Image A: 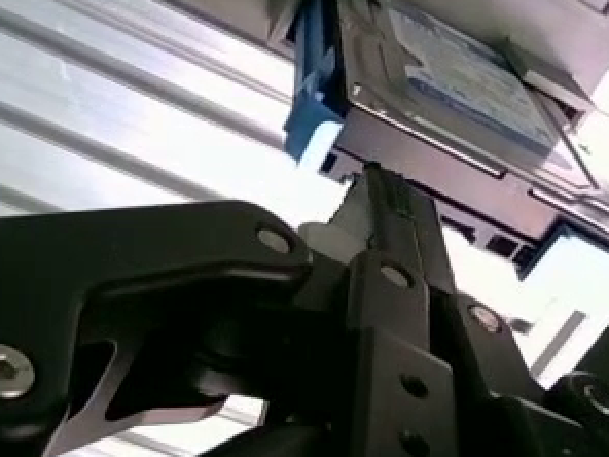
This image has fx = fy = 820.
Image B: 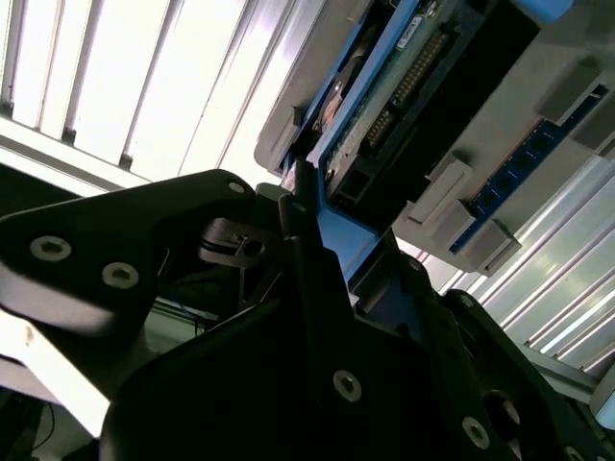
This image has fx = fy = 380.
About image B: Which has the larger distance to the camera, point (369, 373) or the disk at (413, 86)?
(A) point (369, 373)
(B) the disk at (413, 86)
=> B
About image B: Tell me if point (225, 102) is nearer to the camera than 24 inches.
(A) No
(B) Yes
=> B
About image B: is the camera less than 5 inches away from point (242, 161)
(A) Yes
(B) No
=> B
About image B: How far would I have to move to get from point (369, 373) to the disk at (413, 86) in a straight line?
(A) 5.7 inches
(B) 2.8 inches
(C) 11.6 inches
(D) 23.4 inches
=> B
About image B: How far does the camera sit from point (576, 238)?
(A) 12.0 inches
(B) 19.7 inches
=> A
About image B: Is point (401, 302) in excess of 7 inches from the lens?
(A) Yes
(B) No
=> B
